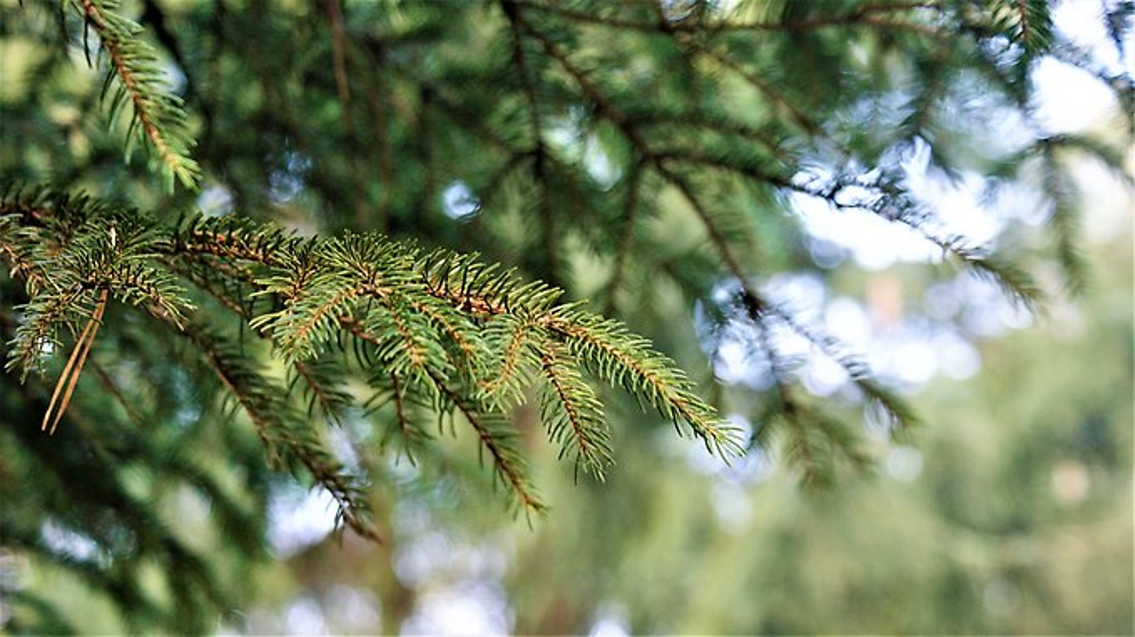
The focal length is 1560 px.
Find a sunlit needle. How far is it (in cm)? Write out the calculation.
Location: (74, 366)
Edges: (49, 433), (106, 291)
Size in pixels = sqrt((106 - 49)**2 + (433 - 291)**2) = 153 px
Actual size ~ 6.0 cm
Distance = focal length * actual size / size in pixels = 1560 * 6.0 / 153 = 61.2 cm
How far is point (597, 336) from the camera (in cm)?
50.3
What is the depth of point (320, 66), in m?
0.763
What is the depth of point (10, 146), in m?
0.778
